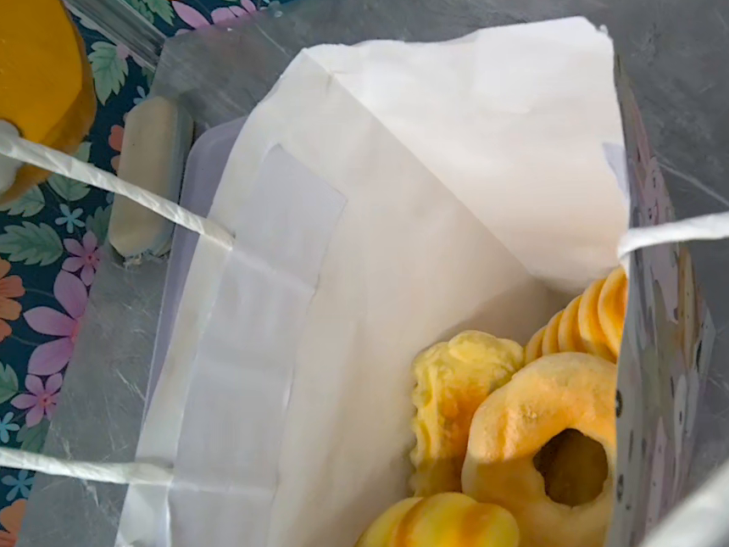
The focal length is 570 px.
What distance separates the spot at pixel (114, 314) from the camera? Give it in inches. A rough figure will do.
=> The camera is 29 in from the spot at pixel (114, 314).
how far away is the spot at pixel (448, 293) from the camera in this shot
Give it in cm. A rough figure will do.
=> Estimated at 30 cm.
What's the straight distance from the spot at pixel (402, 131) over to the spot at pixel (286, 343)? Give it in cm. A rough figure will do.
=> It's about 9 cm.
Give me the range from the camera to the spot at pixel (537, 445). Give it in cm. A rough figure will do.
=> It's about 24 cm away.
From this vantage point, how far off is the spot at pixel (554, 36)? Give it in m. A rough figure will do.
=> That's 0.16 m.
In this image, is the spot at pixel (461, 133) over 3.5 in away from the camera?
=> Yes.
